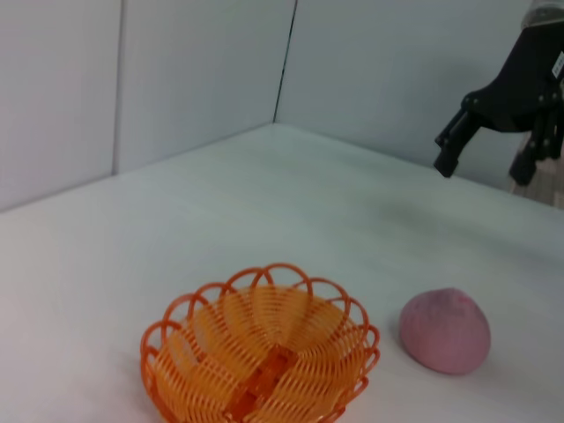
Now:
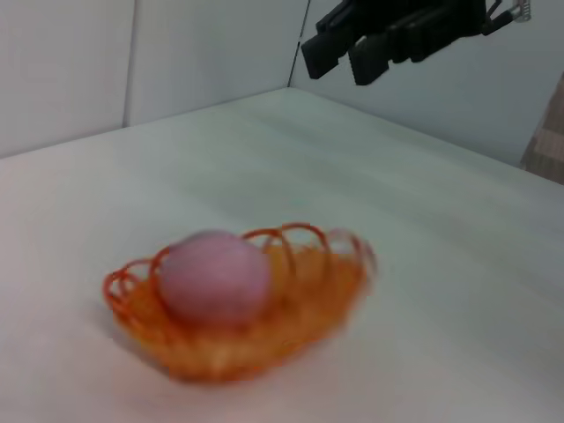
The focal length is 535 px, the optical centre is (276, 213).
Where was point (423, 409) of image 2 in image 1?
out of view
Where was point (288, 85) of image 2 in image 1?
[274, 119]
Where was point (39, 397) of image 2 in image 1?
out of view
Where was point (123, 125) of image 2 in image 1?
[113, 173]
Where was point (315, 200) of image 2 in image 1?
[305, 235]
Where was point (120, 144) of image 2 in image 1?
[110, 191]
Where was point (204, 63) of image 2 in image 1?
[190, 105]
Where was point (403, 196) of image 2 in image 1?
[391, 226]
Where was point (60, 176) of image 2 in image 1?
[52, 229]
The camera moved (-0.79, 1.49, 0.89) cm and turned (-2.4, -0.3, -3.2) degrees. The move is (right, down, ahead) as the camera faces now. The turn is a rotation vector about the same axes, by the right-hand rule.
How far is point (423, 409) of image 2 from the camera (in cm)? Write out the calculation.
In image 1: out of view, so can't triangulate
Estimated depth ≈ 32.4 cm
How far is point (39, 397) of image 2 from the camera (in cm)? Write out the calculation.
In image 1: out of view, so can't triangulate
Estimated depth ≈ 27.4 cm
